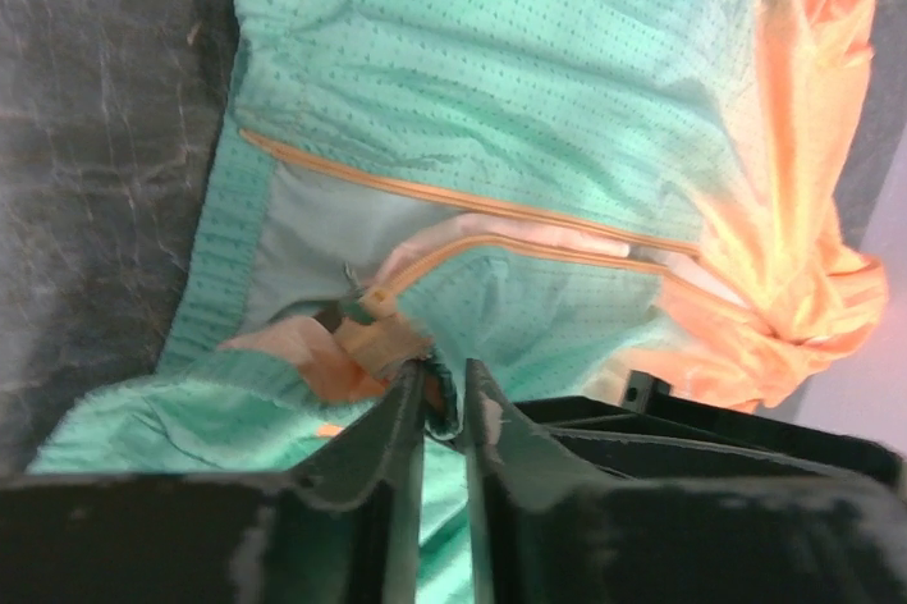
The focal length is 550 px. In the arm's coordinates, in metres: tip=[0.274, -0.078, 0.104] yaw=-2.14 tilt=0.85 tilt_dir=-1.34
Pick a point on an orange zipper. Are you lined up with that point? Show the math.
Orange zipper: at (475, 204)
Spot straight below the gripper: (301, 292)
Gap right in the picture ≈ 0.087 m
Gap up in the picture ≈ 0.025 m
Picture right, in the arm's axes = (cos(yaw), sin(yaw)) = (cos(-2.14), sin(-2.14)) = (-0.539, -0.842)
Picture up, in the arm's axes = (-sin(yaw), cos(yaw)) = (0.842, -0.539)
Move = gap right × picture right + gap up × picture up = 0.087 × (-0.539, -0.842) + 0.025 × (0.842, -0.539) = (-0.026, -0.087) m
Goal = tip + move = (0.274, -0.078) + (-0.026, -0.087) = (0.248, -0.165) m
Length of the move = √((-0.026)² + (-0.087)²) = 0.091 m
Lined up (within 0.02 m)? 0.091 ≥ 0.02, so no
